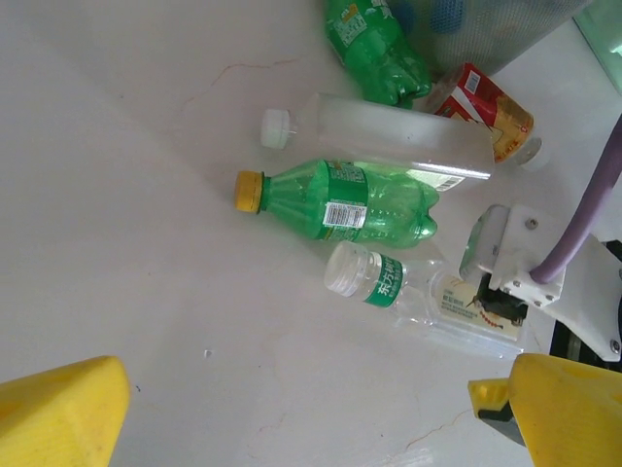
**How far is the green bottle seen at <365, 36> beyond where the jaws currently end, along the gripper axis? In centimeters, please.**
31.2cm along the approach axis.

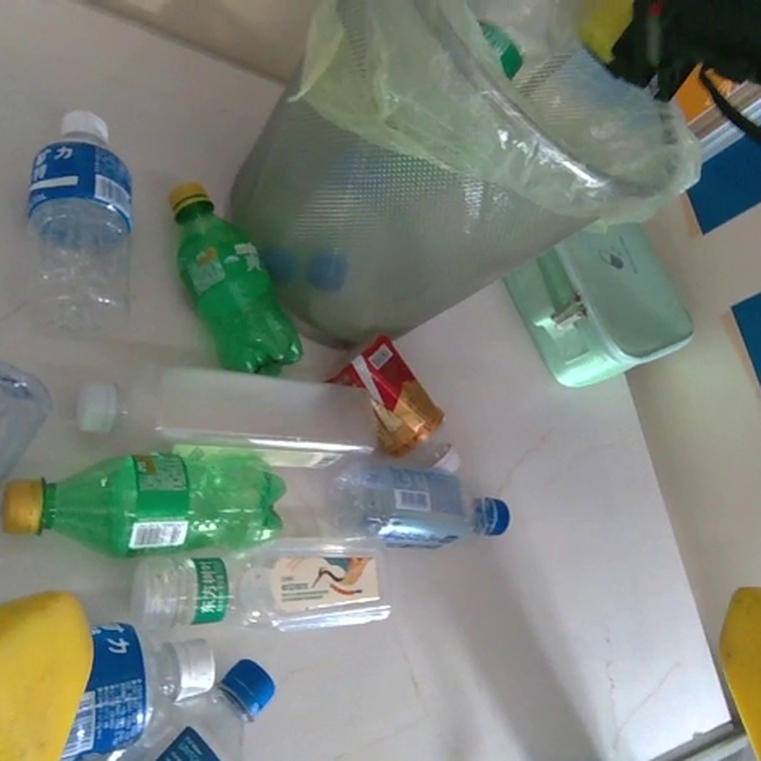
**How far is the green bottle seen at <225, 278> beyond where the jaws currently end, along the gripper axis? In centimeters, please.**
37.8cm along the approach axis.

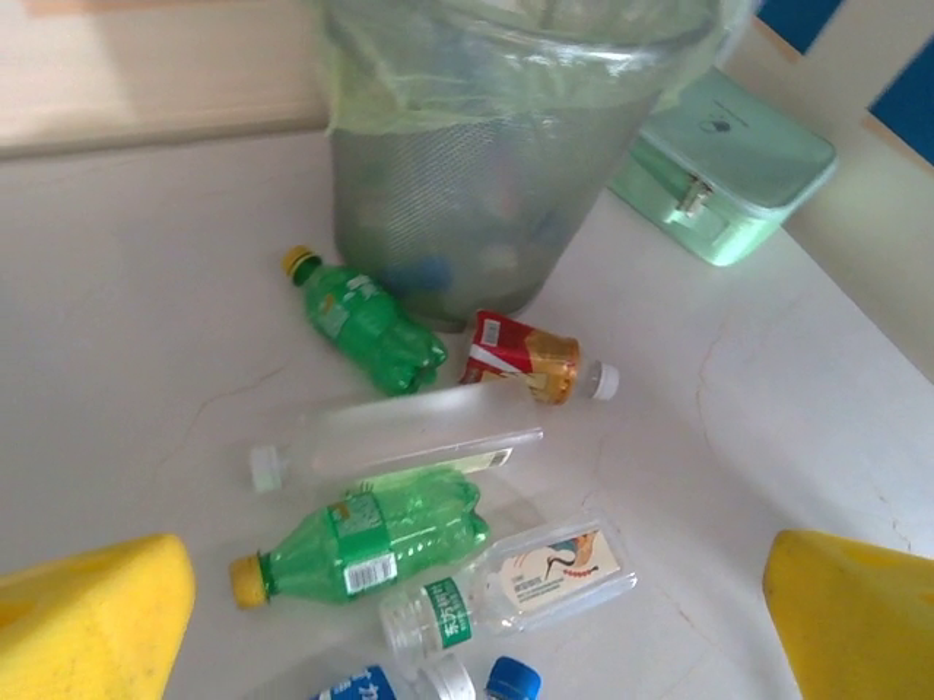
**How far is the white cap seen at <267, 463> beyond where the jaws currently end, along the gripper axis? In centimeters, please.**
23.5cm along the approach axis.

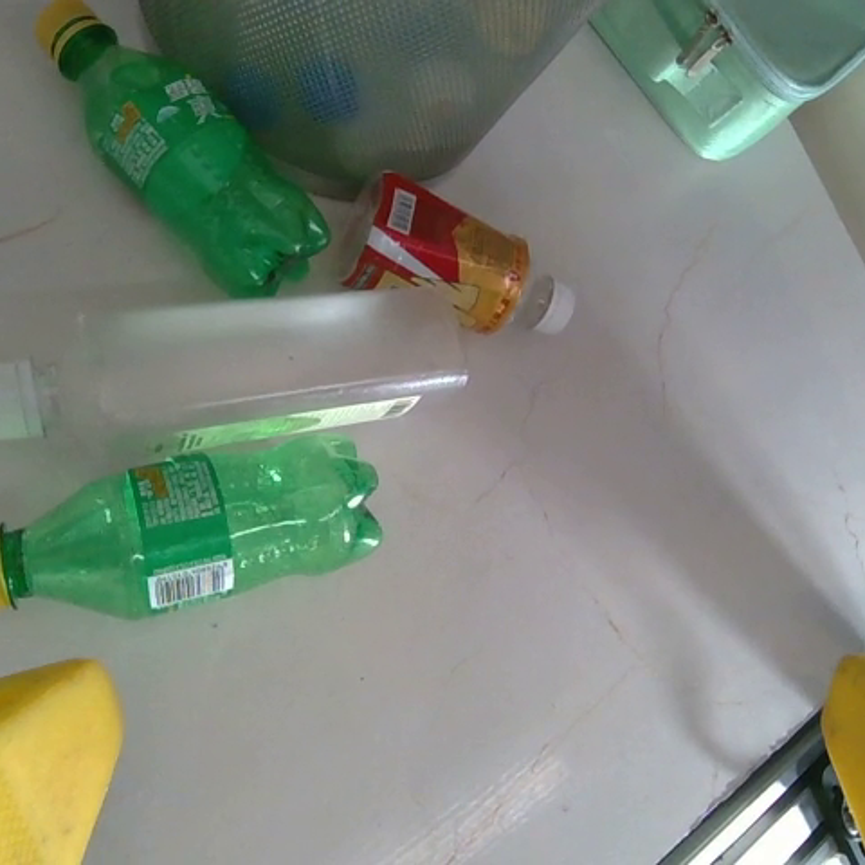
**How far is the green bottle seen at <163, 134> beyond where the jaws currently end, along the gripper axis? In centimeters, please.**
26.7cm along the approach axis.

